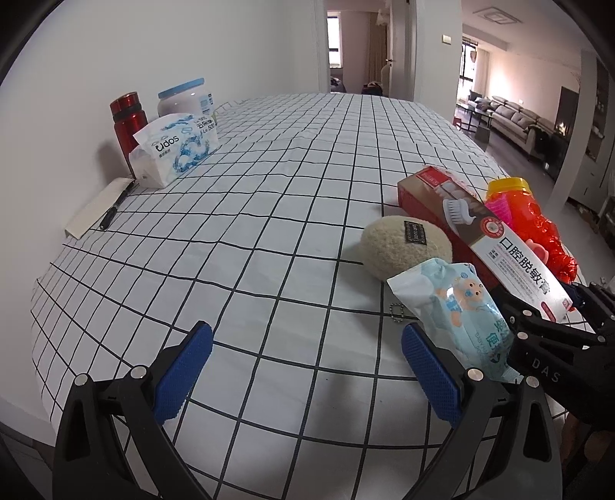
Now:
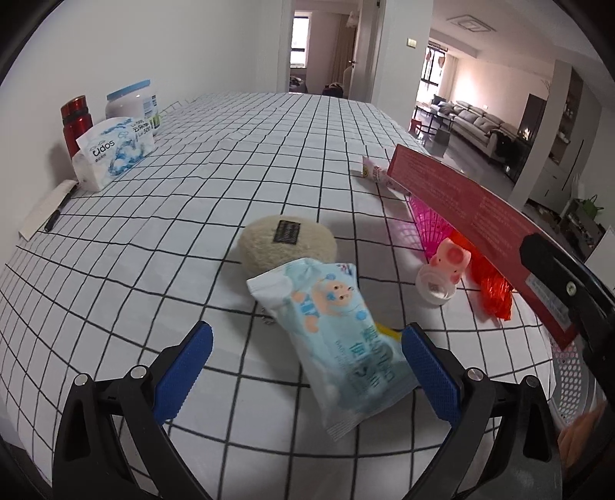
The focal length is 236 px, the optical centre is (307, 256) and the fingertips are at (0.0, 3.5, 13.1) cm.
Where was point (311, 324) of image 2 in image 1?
[456, 319]
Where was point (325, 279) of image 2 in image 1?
[461, 278]
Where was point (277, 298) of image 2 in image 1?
[422, 296]
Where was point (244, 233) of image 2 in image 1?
[370, 233]
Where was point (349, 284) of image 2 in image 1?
[478, 282]
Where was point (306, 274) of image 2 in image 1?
[441, 273]
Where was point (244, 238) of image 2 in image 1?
[372, 238]
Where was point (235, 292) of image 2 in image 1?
[359, 292]
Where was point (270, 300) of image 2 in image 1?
[415, 299]
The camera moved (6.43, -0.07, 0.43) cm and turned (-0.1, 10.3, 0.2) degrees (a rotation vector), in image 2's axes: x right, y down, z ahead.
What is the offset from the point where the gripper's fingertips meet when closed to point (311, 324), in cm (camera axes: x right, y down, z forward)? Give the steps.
In image 1: (456, 319)
Lens distortion: too large to triangulate
Depth ~ 12.7 cm
Right of the camera = (x - centre x) * depth / focal length = (311 - 307) * 12.7 / 236 = 0.2 cm
Down from the camera = (y - centre y) * depth / focal length = (324 - 256) * 12.7 / 236 = 3.7 cm
From the fingertips = (right, down, depth) - fingertips = (0.2, 3.7, 12.7) - (0.0, 3.5, 13.1) = (0.2, 0.2, -0.4) cm
Would closing now pinch that exact spot? yes
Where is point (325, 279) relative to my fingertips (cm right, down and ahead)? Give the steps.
In image 1: (461, 278)
Lens distortion: too large to triangulate
Depth ~ 14.1 cm
Right of the camera = (x - centre x) * depth / focal length = (325 - 307) * 14.1 / 236 = 1.1 cm
Down from the camera = (y - centre y) * depth / focal length = (279 - 256) * 14.1 / 236 = 1.4 cm
From the fingertips = (right, down, depth) - fingertips = (1.1, 1.4, 14.1) - (0.0, 3.5, 13.1) = (1.1, -2.1, 1.0) cm
Would closing now pinch that exact spot? no
